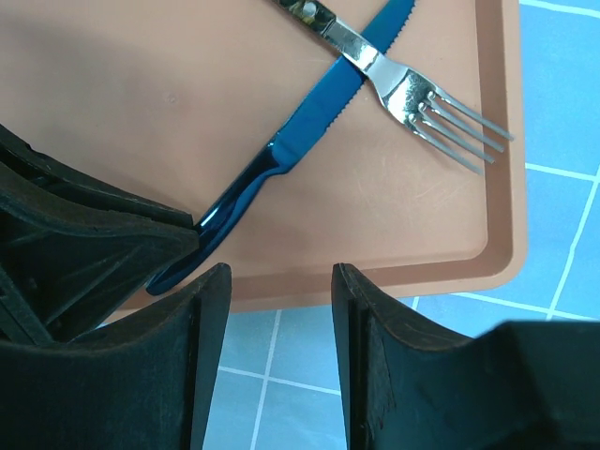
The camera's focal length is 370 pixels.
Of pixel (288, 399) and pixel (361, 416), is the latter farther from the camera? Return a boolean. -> false
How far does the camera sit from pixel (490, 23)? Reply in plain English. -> Along the camera's viewing axis, pixel (490, 23) is 17.4 cm out.
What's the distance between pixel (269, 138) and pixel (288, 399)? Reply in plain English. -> The 3D distance between pixel (269, 138) and pixel (288, 399) comes to 16.8 cm.
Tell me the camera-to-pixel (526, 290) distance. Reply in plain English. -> The camera is separated from pixel (526, 290) by 22.0 cm.
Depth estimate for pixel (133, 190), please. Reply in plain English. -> Relative to the camera, pixel (133, 190) sits at a depth of 20.7 cm.
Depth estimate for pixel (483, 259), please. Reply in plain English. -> The distance from the camera to pixel (483, 259) is 19.6 cm.
